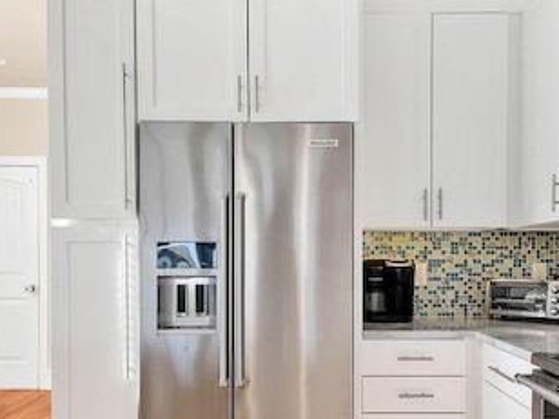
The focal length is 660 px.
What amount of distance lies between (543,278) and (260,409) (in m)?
1.60

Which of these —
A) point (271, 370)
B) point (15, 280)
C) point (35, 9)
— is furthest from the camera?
point (15, 280)

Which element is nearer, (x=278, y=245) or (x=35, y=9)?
(x=278, y=245)

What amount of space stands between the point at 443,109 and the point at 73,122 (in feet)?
5.33

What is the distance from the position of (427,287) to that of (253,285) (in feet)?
3.54

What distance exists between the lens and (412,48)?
3.09m

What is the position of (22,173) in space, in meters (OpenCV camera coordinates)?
(-2.26, -0.30, 5.98)

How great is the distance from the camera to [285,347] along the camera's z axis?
263 centimetres

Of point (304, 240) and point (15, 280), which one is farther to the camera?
point (15, 280)

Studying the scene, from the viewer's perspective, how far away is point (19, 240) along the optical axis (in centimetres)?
593

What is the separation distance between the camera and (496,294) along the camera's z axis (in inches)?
123

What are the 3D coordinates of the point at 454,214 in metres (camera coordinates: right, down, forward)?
(0.81, 0.03, 3.03)

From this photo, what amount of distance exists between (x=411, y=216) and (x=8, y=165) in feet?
13.8

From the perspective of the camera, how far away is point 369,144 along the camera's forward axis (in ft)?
10.1

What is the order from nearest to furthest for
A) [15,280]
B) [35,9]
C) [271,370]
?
[271,370], [35,9], [15,280]

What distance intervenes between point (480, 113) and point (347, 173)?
0.80 m

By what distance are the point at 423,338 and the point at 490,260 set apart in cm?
79

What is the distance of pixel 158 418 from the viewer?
8.59 feet

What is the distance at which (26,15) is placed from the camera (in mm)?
4250

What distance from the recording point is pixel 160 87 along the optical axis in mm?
2767

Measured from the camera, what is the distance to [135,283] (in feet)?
8.95

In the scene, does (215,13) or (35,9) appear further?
(35,9)

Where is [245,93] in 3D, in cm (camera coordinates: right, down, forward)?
(-13, -46, 273)
